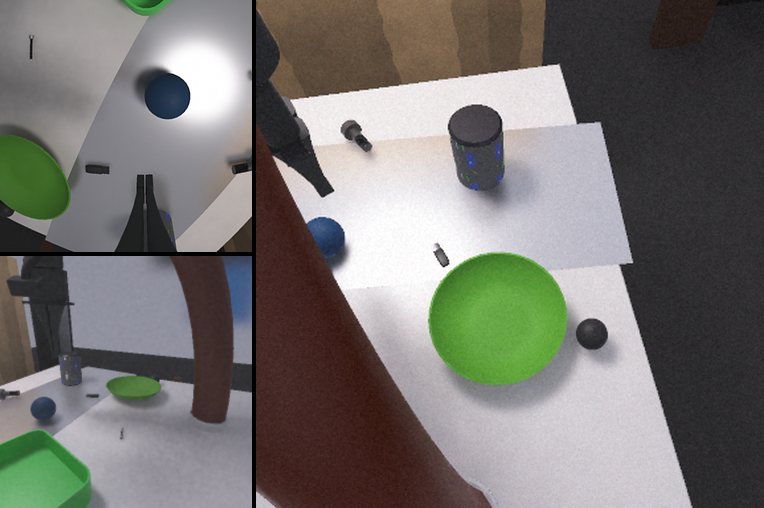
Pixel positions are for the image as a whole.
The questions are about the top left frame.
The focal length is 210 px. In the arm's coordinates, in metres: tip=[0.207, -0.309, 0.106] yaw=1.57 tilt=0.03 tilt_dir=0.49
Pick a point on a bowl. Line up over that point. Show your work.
Bowl: pixel (26, 177)
Spot straight below the gripper: (143, 118)
Gap right in the picture ~ -0.214 m
Gap up in the picture ~ -0.107 m
Picture right, in the arm's axes = (cos(yaw), sin(yaw)) = (cos(1.57), sin(1.57)) = (0.001, 1.000)
Picture up, in the arm's axes = (-sin(yaw), cos(yaw)) = (-1.000, 0.001)
Move = gap right * picture right + gap up * picture up = -0.214 * (0.001, 1.000) + (-0.107) * (-1.000, 0.001) = (0.107, -0.214) m
Target = tip + move = (0.207, -0.309) + (0.107, -0.214) = (0.314, -0.523) m
Distance to move = sqrt(0.107**2 + (-0.214)**2) = 0.239 m
Lined up already (within 0.02 m)? 0.239 >= 0.02, so no
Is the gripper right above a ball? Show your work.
Ball: pixel (167, 96)
Spot straight below the gripper: (143, 118)
Gap right in the picture ~ 0.027 m
Gap up in the picture ~ 0.045 m
Picture right, in the arm's axes = (cos(yaw), sin(yaw)) = (cos(1.57), sin(1.57)) = (0.001, 1.000)
Picture up, in the arm's axes = (-sin(yaw), cos(yaw)) = (-1.000, 0.001)
Move = gap right * picture right + gap up * picture up = 0.027 * (0.001, 1.000) + 0.045 * (-1.000, 0.001) = (-0.045, 0.027) m
Target = tip + move = (0.207, -0.309) + (-0.045, 0.027) = (0.162, -0.282) m
Distance to move = sqrt((-0.045)**2 + 0.027**2) = 0.052 m
Lined up (within 0.02 m)? 0.052 >= 0.02, so no
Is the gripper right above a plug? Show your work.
Plug: pixel (97, 169)
Spot straight below the gripper: (143, 118)
Gap right in the picture ~ -0.072 m
Gap up in the picture ~ -0.080 m
Picture right, in the arm's axes = (cos(yaw), sin(yaw)) = (cos(1.57), sin(1.57)) = (0.001, 1.000)
Picture up, in the arm's axes = (-sin(yaw), cos(yaw)) = (-1.000, 0.001)
Move = gap right * picture right + gap up * picture up = -0.072 * (0.001, 1.000) + (-0.080) * (-1.000, 0.001) = (0.080, -0.072) m
Target = tip + move = (0.207, -0.309) + (0.080, -0.072) = (0.287, -0.381) m
Distance to move = sqrt(0.080**2 + (-0.072)**2) = 0.108 m
Lined up (within 0.02 m)? 0.108 >= 0.02, so no
